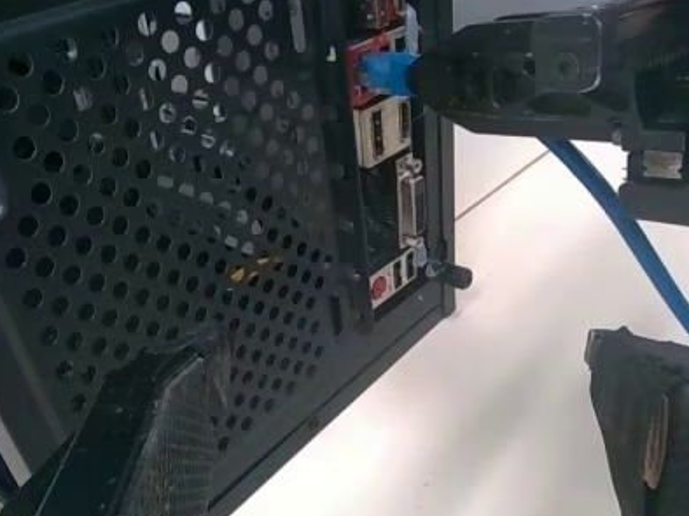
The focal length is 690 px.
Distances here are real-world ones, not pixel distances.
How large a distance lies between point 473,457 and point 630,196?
4.82 inches

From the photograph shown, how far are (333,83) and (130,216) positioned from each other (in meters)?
0.078

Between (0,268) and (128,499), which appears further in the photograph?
(0,268)

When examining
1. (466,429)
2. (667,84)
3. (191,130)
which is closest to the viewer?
(667,84)

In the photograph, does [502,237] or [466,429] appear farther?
[502,237]

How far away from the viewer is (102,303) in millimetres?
168

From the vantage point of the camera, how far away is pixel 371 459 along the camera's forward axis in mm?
244

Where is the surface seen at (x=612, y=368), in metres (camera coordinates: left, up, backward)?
(-0.037, -0.015, -0.094)

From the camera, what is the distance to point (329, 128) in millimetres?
216

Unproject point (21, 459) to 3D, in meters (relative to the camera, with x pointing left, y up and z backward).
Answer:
(0.077, -0.048, -0.162)

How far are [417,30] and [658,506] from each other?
194mm

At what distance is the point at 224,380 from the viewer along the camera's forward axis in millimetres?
103

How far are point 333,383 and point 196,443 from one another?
173 mm

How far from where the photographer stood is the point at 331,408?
0.848 ft

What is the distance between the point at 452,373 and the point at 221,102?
0.152 meters

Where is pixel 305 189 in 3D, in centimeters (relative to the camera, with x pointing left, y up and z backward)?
(1.2, 2.1, -21.5)

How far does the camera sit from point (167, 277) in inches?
7.25

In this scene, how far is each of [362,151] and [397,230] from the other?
0.041m

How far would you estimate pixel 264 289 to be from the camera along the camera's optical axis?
21.5 cm

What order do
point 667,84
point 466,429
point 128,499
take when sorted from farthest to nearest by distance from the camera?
point 466,429 > point 667,84 > point 128,499

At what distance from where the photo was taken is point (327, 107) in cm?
21.3

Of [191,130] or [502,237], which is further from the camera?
[502,237]

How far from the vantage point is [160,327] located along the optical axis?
0.184m
